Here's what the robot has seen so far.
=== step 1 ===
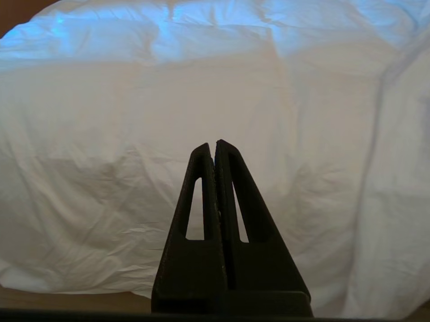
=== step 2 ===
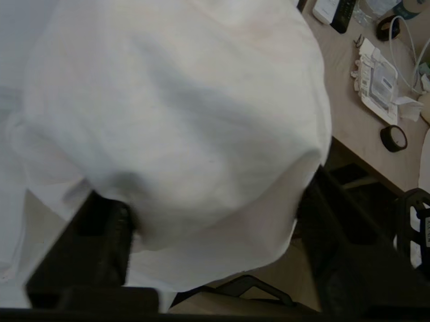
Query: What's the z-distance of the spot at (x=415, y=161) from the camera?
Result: 66.2 centimetres
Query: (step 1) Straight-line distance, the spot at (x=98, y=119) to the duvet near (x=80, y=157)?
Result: 7.9 centimetres
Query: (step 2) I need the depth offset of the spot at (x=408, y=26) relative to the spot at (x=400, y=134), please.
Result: 14.8 centimetres
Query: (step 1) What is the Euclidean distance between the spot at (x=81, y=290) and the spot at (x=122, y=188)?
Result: 26.3 centimetres
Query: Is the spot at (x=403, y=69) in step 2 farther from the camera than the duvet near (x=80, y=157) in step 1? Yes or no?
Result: yes
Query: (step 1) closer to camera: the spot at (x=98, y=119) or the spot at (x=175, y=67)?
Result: the spot at (x=98, y=119)
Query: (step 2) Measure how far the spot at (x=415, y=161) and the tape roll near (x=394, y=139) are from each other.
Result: 9.3 centimetres
